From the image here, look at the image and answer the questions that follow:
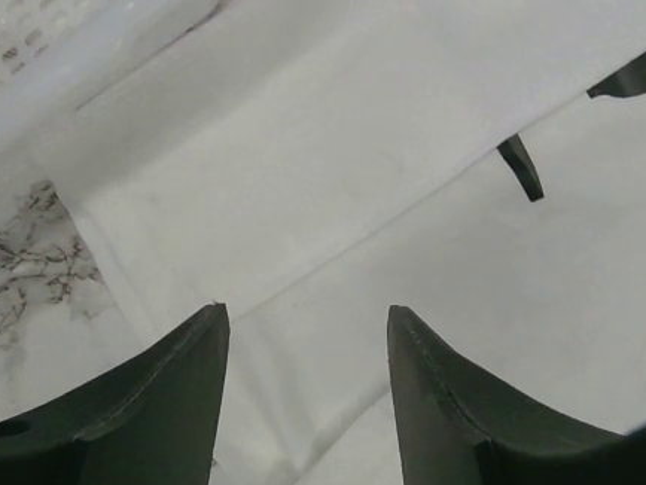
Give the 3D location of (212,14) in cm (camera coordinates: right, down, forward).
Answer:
(-5.3, -11.0, 27.9)

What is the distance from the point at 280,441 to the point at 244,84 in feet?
0.579

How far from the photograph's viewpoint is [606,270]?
0.846ft

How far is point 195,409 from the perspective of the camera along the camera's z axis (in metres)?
0.114

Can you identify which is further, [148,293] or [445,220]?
[148,293]

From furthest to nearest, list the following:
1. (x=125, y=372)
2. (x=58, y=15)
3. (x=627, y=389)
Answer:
(x=58, y=15) > (x=627, y=389) > (x=125, y=372)

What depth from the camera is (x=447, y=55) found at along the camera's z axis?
10.35 inches

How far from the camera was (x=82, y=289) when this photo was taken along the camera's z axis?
304 millimetres

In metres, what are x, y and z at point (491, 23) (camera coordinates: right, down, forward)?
(0.075, -0.098, 0.259)

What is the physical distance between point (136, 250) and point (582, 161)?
0.714 ft

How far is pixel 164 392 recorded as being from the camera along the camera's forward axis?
0.094 m

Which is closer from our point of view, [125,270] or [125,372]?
[125,372]

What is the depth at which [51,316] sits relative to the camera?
30.8 centimetres

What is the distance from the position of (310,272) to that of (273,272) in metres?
0.018

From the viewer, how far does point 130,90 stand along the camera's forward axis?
29.0 centimetres

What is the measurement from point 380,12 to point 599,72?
100mm

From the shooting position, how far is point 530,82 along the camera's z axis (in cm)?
25.8

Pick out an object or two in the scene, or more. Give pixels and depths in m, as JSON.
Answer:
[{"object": "t-shirt", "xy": [444, 134], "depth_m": 0.265}]
